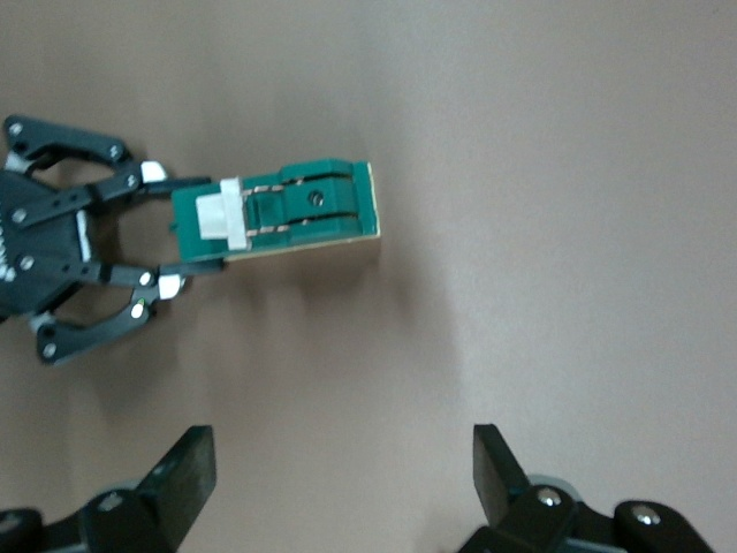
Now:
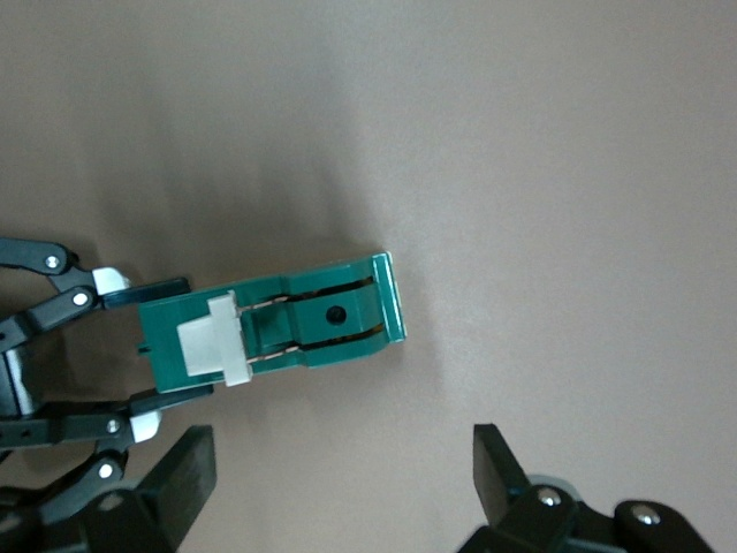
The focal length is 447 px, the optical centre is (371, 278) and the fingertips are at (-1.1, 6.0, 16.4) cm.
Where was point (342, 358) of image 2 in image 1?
[320, 237]
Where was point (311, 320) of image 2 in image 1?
[296, 201]
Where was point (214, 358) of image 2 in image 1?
[221, 227]
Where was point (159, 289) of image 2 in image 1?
[189, 182]
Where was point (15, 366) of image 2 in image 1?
[82, 223]
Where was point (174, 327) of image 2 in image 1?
[194, 201]
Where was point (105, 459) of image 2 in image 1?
[137, 304]
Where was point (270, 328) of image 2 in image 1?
[267, 213]
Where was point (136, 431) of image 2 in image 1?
[162, 288]
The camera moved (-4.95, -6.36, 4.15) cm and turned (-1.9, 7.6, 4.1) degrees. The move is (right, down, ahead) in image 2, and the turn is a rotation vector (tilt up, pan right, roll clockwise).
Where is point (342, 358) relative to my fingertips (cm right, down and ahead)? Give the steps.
Match in image 1: (320, 237)
Lens distortion: small
With the camera's turn undone = (320, 237) rotated by (1.9, -7.6, -4.1) degrees = (255, 227)
Shift in y = 227 − 358 = -131 px
Pixels from centre = 227 − 278 = -51 px
Depth = (focal length × move down − pixels from centre × move ahead) / shift = (447 × (-6.36) − (-51) × 4.15) / (-131) = (-2842.92 − (-211.65)) / (-131) = -2631.27 / (-131) = 20.1 cm
Right of the camera = (x − centre x) × depth / focal length = (342 − 371) × 20.1 / 447 = -1.3 cm
Down from the camera = (y − centre y) × depth / focal length = (358 − 278) × 20.1 / 447 = 3.6 cm
From the fingertips = (right, down, depth) − fingertips = (-1.3, 3.6, 20.1) − (-1.1, 6.0, 16.4) = (-0.2, -2.4, 3.7) cm
Between the fingers? no
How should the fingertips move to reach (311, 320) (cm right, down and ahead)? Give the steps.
Match in image 1: (296, 201)
Lens distortion: small
With the camera's turn undone = (296, 201) rotated by (1.9, -7.6, -4.1) degrees = (226, 191)
Shift in y = 191 − 320 = -129 px
Pixels from centre = 191 − 278 = -87 px
Depth = (focal length × move down − pixels from centre × move ahead) / shift = (447 × (-6.36) − (-87) × 4.15) / (-129) = (-2842.92 − (-361.05)) / (-129) = -2481.87 / (-129) = 19.2 cm
Right of the camera = (x − centre x) × depth / focal length = (311 − 371) × 19.2 / 447 = -2.6 cm
Down from the camera = (y − centre y) × depth / focal length = (320 − 278) × 19.2 / 447 = 1.8 cm
From the fingertips = (right, down, depth) − fingertips = (-2.6, 1.8, 19.2) − (-1.1, 6.0, 16.4) = (-1.5, -4.2, 2.8) cm
Between the fingers? no
